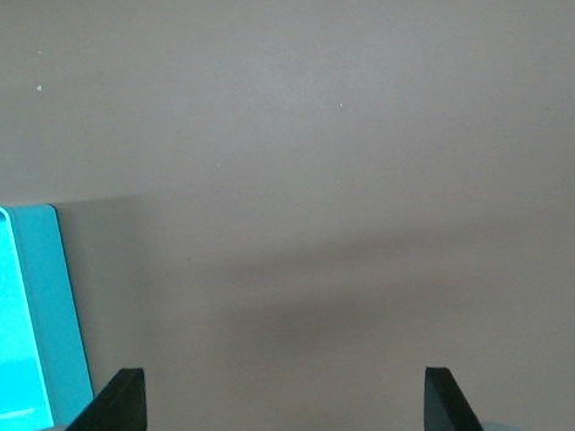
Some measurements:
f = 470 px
Depth estimate for the spot at pixel [261, 222], please.
around 58.6 cm

Tell me the distance from the viewpoint to the spot at pixel [186, 181].
around 58.6 cm

Could you estimate how far the spot at pixel [363, 183] is from the camera?
around 56.9 cm

Depth of the spot at pixel [230, 33] from the viewer?
around 55.4 cm

how far between the spot at pixel [230, 33] and the spot at pixel [148, 386]
around 45.6 cm

